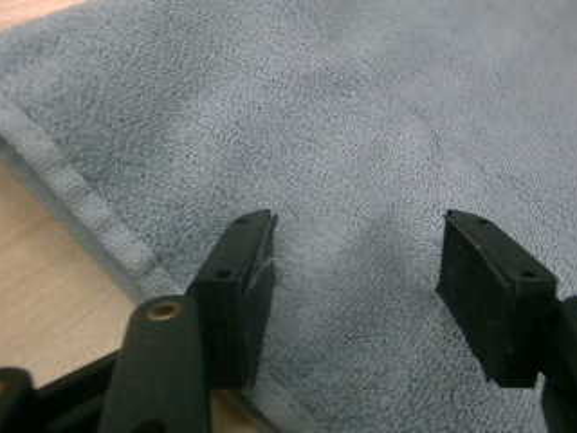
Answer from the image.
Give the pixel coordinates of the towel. (x=390, y=136)
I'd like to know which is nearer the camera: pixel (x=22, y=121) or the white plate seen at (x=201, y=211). White plate not visible.
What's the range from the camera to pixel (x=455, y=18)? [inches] 7.3
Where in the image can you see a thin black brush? Not in frame.
